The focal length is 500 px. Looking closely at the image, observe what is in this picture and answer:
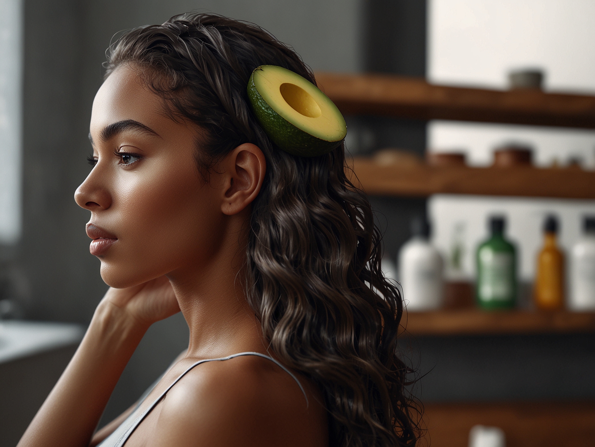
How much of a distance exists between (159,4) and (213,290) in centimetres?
139

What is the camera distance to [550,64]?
1.77m

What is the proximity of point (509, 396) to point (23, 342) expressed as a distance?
1.55 m

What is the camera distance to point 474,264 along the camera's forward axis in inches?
64.1

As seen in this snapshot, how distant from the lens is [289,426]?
0.49 m

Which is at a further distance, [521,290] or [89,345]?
[521,290]

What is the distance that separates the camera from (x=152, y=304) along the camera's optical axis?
80 cm

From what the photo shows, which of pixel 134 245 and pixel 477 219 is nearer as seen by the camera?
pixel 134 245

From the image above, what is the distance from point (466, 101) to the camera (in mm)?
1501

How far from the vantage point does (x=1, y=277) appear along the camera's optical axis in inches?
63.1

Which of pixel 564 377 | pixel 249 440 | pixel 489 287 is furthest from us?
pixel 564 377

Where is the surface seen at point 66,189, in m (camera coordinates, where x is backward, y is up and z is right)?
(-1.62, 0.11, -0.75)

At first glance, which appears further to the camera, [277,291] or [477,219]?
[477,219]

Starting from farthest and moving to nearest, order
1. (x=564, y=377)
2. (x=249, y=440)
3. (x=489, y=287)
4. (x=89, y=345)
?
(x=564, y=377) > (x=489, y=287) > (x=89, y=345) > (x=249, y=440)

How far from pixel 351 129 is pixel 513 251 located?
24.5 inches

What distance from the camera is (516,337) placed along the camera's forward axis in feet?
5.79

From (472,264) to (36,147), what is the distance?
147 centimetres

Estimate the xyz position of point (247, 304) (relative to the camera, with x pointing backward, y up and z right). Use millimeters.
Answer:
(-594, -96, -59)

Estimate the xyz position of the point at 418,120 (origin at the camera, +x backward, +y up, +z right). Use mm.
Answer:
(-1702, 346, 408)

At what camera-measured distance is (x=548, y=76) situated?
1.78 metres

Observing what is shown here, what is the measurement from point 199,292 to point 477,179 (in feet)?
3.77

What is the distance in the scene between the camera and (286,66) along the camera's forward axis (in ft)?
1.95

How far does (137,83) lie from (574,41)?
1.71m
